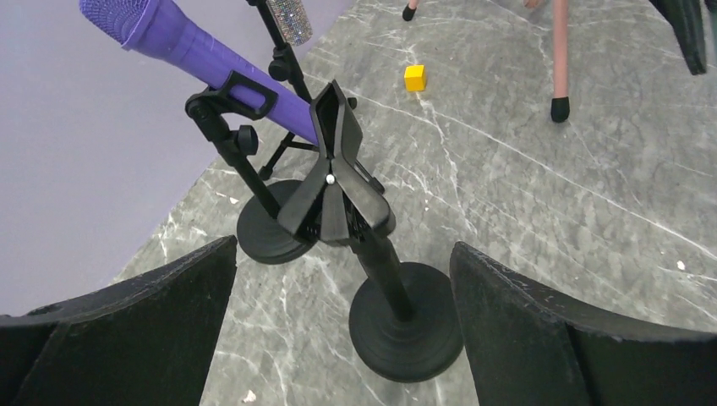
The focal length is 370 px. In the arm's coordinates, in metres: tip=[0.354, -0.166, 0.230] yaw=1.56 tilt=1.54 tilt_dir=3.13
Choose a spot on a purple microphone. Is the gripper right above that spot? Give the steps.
Purple microphone: pixel (148, 24)
Spot straight below the gripper: (423, 370)
Offset right in the image ~ -0.123 m
Offset up in the image ~ 0.161 m
Image right, in the arm's axes = (cos(yaw), sin(yaw)) = (cos(1.56), sin(1.56)) = (0.011, 1.000)
Image up, in the arm's axes = (-sin(yaw), cos(yaw)) = (-1.000, 0.011)
Move = offset right * image right + offset up * image up = -0.123 * (0.011, 1.000) + 0.161 * (-1.000, 0.011) = (-0.162, -0.121) m
Goal = tip + move = (0.354, -0.166) + (-0.162, -0.121) = (0.192, -0.287) m
Distance to move = sqrt((-0.162)**2 + (-0.121)**2) = 0.202 m
Lined up (within 0.02 m)? 0.202 >= 0.02, so no
